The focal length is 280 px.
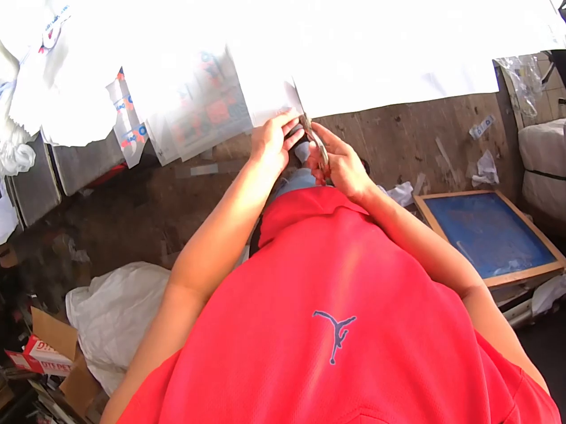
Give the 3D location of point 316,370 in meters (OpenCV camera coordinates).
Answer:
(0.025, 0.118, 0.181)

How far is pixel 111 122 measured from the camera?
581mm

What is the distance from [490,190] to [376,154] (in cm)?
68.9

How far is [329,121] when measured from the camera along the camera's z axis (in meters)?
1.279

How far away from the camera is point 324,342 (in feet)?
0.668

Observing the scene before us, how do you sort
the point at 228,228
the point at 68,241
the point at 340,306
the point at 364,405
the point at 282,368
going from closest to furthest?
the point at 364,405
the point at 282,368
the point at 340,306
the point at 228,228
the point at 68,241

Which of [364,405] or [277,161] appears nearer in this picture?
[364,405]

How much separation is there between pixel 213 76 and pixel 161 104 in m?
0.158

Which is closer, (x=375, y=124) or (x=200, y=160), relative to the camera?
(x=375, y=124)

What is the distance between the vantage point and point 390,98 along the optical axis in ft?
1.620

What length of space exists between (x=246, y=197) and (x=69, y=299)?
1.201m

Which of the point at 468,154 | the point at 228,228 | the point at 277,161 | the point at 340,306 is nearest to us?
the point at 340,306

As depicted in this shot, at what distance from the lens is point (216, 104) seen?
59.4cm

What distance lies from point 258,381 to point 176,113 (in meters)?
0.622

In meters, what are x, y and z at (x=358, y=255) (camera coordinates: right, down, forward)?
(0.087, 0.050, 0.308)

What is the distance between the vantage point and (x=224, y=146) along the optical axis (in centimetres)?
145.0

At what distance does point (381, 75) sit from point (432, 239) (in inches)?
13.61

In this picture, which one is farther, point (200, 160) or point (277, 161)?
point (200, 160)

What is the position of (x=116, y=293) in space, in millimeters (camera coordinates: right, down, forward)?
(-760, 371, 1056)

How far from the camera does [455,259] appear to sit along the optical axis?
35.0cm

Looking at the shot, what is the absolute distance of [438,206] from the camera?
1205 millimetres

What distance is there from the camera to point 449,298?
0.776ft

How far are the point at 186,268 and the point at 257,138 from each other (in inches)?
9.35
